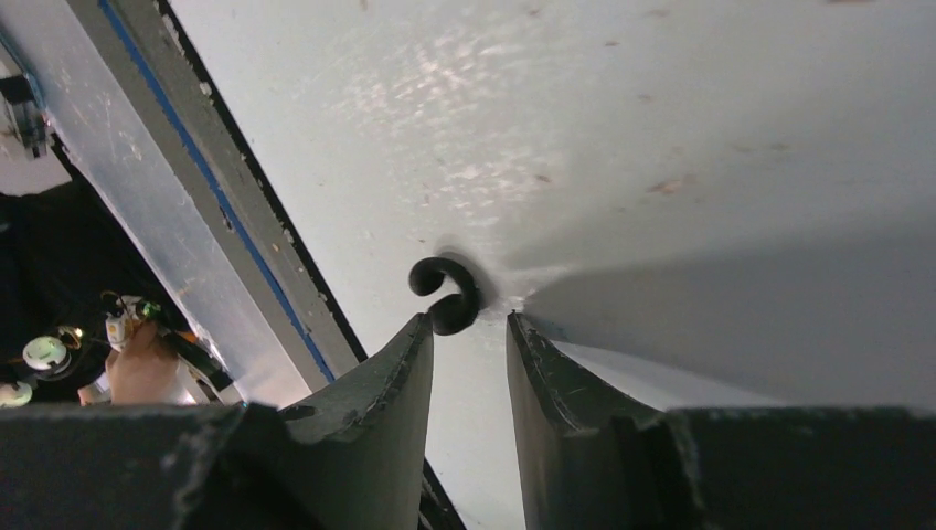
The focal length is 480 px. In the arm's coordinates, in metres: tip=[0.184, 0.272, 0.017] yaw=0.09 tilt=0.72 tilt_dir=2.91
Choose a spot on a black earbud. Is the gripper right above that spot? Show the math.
Black earbud: at (453, 311)
Going straight down, the gripper lands at: (489, 304)
Gap right in the picture: about -0.009 m
Gap up in the picture: about -0.004 m
Picture right, in the arm's axes = (cos(yaw), sin(yaw)) = (cos(0.09), sin(0.09)) = (0.996, 0.090)
Picture up, in the arm's axes = (-sin(yaw), cos(yaw)) = (-0.090, 0.996)
Move = gap right * picture right + gap up * picture up = -0.009 * (0.996, 0.090) + (-0.004) * (-0.090, 0.996) = (-0.009, -0.005) m
Goal = tip + move = (0.184, 0.272) + (-0.009, -0.005) = (0.175, 0.267) m
Length of the move = sqrt((-0.009)^2 + (-0.005)^2) = 0.010 m
Lined up (within 0.02 m)? 0.010 < 0.02, so yes
